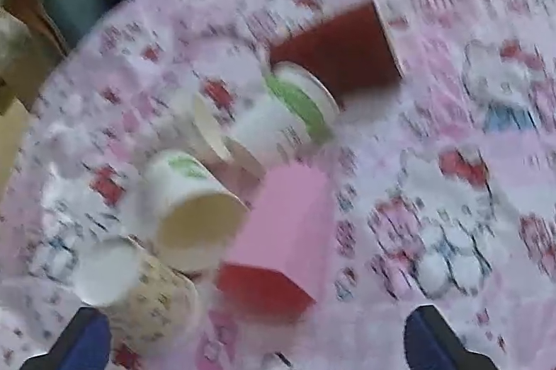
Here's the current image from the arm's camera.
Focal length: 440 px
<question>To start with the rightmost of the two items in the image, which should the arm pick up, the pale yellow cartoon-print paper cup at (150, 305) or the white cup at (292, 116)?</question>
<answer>The white cup</answer>
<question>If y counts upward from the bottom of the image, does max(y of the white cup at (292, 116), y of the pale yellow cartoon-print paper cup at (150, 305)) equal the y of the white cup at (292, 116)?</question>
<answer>Yes</answer>
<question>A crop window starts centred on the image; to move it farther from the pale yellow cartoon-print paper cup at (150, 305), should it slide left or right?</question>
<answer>Right</answer>
